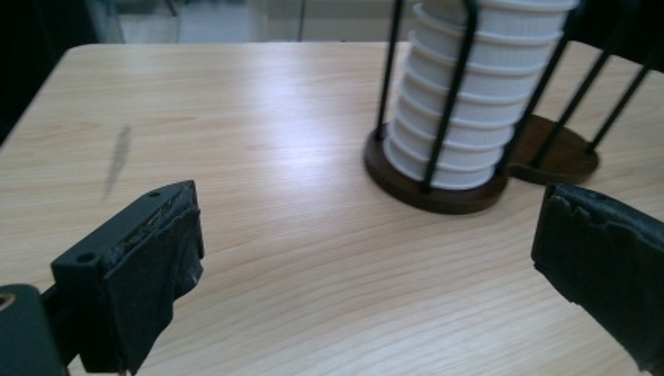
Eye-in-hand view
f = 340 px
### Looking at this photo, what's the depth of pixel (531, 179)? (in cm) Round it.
26

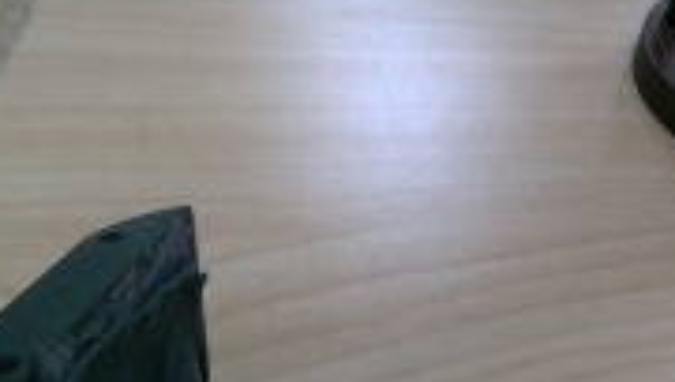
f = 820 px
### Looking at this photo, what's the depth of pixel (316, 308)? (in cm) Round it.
16

